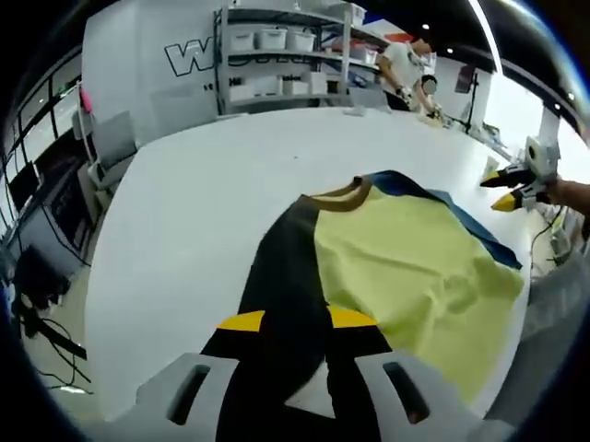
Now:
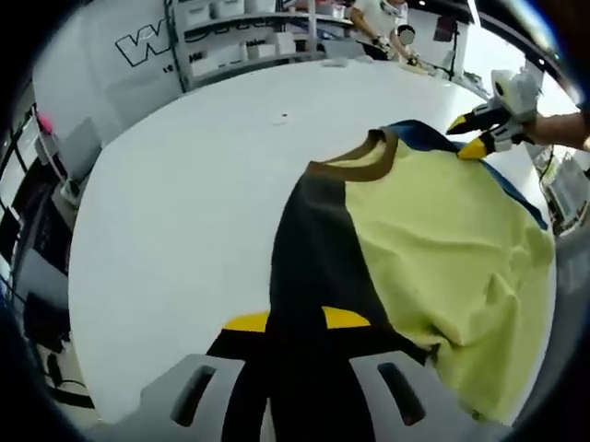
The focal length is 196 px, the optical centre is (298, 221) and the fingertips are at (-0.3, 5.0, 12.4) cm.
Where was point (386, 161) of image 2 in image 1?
[357, 200]
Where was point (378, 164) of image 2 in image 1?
[350, 201]
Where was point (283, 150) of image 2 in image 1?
[289, 182]
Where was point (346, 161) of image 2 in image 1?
[326, 197]
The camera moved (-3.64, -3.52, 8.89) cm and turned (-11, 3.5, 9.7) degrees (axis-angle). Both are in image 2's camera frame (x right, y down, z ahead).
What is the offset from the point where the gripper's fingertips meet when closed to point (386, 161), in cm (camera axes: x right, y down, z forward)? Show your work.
Same point in image 1: (357, 200)
Lens distortion: too large to triangulate
Depth by eye: about 20.6 cm
Right of the camera: about 10.3 cm
Down from the camera: about -7.0 cm
Offset = (right, down, depth) - fingertips = (10.3, -7.0, 20.6) - (-0.3, 5.0, 12.4) = (10.6, -12.0, 8.2) cm
Would the fingertips close on that exact spot? no
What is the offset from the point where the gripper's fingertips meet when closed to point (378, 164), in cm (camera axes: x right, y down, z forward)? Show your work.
Same point in image 1: (350, 201)
Lens distortion: too large to triangulate
Depth by eye: about 20.2 cm
Right of the camera: about 9.0 cm
Down from the camera: about -6.4 cm
Offset = (right, down, depth) - fingertips = (9.0, -6.4, 20.2) - (-0.3, 5.0, 12.4) = (9.3, -11.4, 7.8) cm
Would the fingertips close on that exact spot? no
